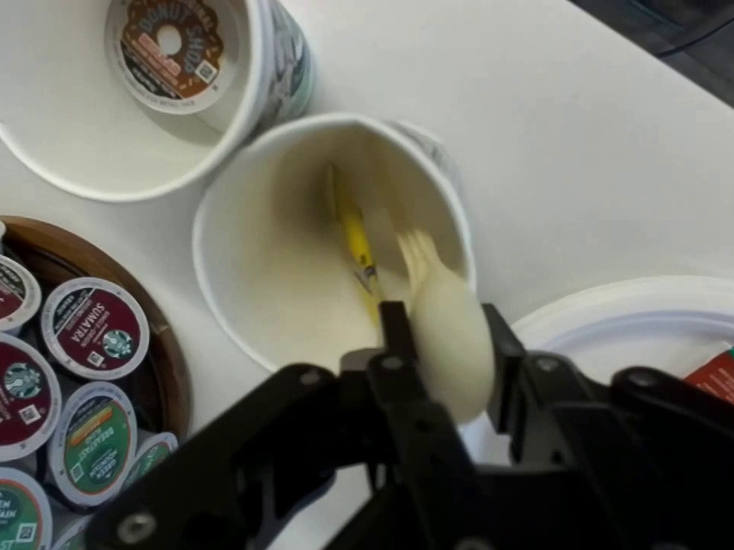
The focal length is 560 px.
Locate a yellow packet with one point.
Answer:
(355, 237)

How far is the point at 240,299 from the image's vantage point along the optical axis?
0.589 ft

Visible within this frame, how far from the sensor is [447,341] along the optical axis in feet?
0.483

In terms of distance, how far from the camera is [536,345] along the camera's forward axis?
0.261 m

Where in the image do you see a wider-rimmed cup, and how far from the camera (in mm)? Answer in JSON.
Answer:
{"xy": [69, 107], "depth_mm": 179}

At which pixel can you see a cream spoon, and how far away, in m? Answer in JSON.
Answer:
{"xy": [454, 336], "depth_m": 0.148}

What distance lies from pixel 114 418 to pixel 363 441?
0.167 meters

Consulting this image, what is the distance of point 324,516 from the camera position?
12.95 inches

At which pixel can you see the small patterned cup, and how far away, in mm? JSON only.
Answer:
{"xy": [248, 253], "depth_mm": 184}

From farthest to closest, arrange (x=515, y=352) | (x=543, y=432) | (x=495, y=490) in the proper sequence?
(x=515, y=352) → (x=543, y=432) → (x=495, y=490)

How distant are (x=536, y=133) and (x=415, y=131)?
0.175ft

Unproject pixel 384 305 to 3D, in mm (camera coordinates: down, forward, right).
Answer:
(9, 163, 5)

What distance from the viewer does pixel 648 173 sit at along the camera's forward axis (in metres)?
0.253

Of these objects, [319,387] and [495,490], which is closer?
[495,490]

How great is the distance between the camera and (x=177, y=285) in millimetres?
298

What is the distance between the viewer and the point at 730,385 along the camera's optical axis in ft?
0.875

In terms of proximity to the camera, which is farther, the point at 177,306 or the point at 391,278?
the point at 177,306

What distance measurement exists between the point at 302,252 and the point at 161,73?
3.20 inches

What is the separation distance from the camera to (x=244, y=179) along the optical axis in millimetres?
164

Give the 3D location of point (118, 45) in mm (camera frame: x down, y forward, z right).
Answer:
(-83, 197, -89)

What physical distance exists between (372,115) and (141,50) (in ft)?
0.346
